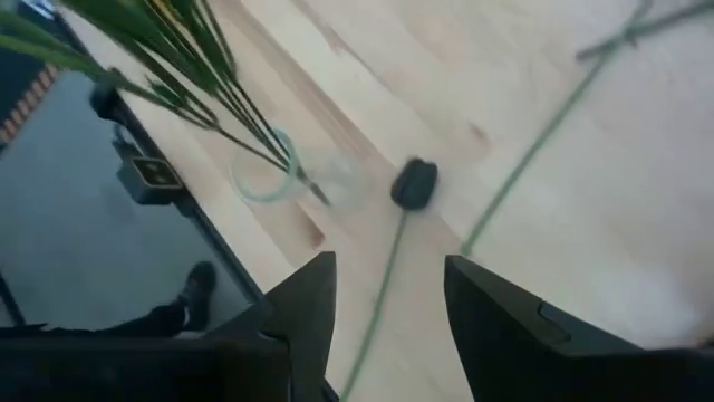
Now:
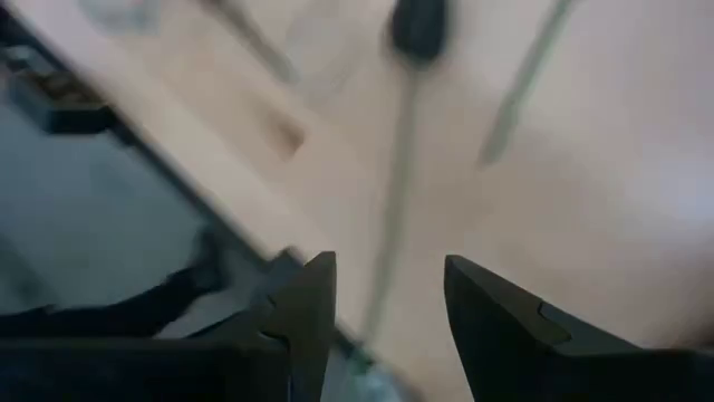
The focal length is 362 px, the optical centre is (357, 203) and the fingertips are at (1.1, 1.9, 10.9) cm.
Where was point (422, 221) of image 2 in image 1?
[401, 312]
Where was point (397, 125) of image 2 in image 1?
[391, 244]
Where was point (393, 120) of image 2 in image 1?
[388, 240]
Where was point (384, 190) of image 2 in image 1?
[376, 285]
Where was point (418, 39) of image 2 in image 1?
[412, 197]
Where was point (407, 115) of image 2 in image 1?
[398, 239]
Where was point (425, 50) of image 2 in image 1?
[414, 205]
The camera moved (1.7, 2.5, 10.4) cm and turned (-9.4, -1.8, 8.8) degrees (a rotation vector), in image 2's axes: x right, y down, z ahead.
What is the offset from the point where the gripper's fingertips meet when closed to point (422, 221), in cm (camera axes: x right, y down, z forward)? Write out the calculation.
In image 1: (401, 312)
Lens distortion: small
With the camera's turn undone = (401, 312) rotated by (9.4, 1.8, -8.8) degrees = (422, 242)
Parallax in y = 242 - 221 = 21 px
Pixels from centre = 242 - 203 = 39 px
Depth = (focal length * move down - pixels from centre * move ahead) / parallax = (362 * 2.5 - 39 * 10.4) / 21 = (905 - 405.6) / 21 = 499.4 / 21 = 23.8 cm
Right of the camera = (x - centre x) * depth / focal length = (422 - 357) * 23.8 / 362 = 4.3 cm
Down from the camera = (y - centre y) * depth / focal length = (221 - 203) * 23.8 / 362 = 1.2 cm
Offset = (right, down, depth) - fingertips = (4.3, 1.2, 23.8) - (1.1, 1.9, 10.9) = (3.2, -0.7, 12.9) cm
Between the fingers? no
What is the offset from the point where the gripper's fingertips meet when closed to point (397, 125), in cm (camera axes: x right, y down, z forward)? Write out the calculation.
In image 1: (391, 244)
Lens distortion: small
With the camera's turn undone = (391, 244) rotated by (9.4, 1.8, -8.8) degrees = (404, 178)
Parallax in y = 178 - 125 = 53 px
Pixels from centre = 178 - 203 = -25 px
Depth = (focal length * move down - pixels from centre * move ahead) / parallax = (362 * 2.5 - (-25) * 10.4) / 53 = (905 - (-260)) / 53 = 1165 / 53 = 22.0 cm
Right of the camera = (x - centre x) * depth / focal length = (397 - 357) * 22.0 / 362 = 2.4 cm
Down from the camera = (y - centre y) * depth / focal length = (125 - 203) * 22.0 / 362 = -4.7 cm
Offset = (right, down, depth) - fingertips = (2.4, -4.7, 22.0) - (1.1, 1.9, 10.9) = (1.3, -6.6, 11.1) cm
Between the fingers? no
